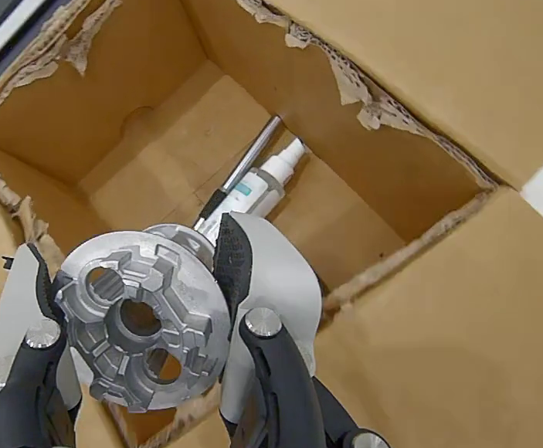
Estimate the camera's range to the slim metal rod at (250,154).
Roughly 37.3 centimetres from the viewpoint.
Checking: how far is the open box at (398,31) from my camera right now?
Estimated at 22.4 centimetres.
Is pixel (120,150) nearer to the camera than pixel (484,268), or the other way round?
It's pixel (484,268).
What's the camera's distance to the white spray bottle at (263,183)?
Close to 34.2 centimetres.
Please determine how far apart the white spray bottle at (263,183) and the slim metal rod at (250,154) are.
Around 4.7 centimetres.
